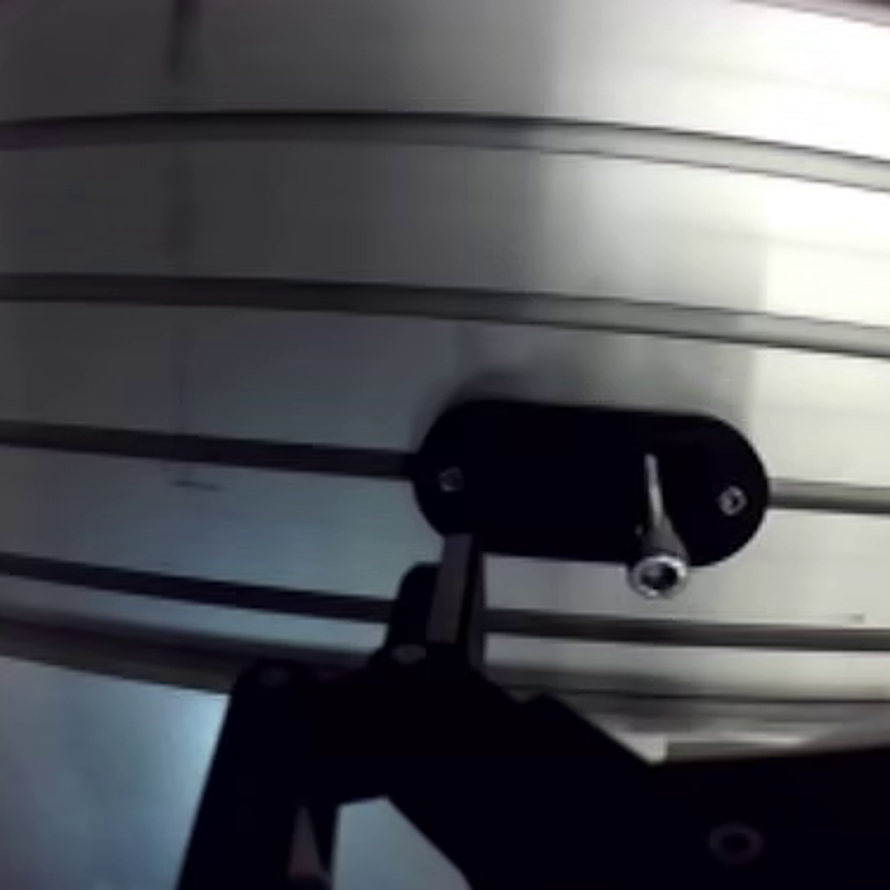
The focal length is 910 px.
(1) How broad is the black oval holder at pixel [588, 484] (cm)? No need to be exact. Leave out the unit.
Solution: 4
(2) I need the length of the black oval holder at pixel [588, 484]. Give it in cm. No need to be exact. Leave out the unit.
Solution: 11
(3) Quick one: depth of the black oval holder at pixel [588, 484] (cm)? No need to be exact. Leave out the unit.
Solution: 26
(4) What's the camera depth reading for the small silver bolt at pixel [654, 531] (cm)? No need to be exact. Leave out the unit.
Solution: 23
